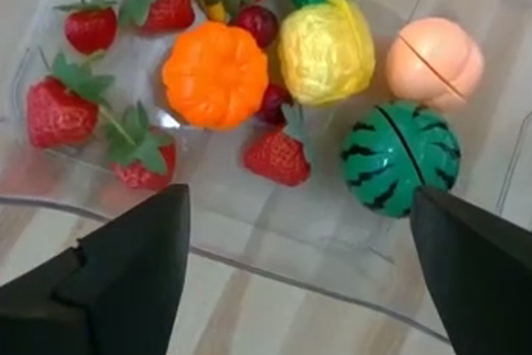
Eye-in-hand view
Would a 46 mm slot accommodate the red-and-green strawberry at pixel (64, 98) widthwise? yes
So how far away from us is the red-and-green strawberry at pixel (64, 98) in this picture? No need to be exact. 219 mm
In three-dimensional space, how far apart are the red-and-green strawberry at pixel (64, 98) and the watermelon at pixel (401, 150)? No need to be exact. 158 mm
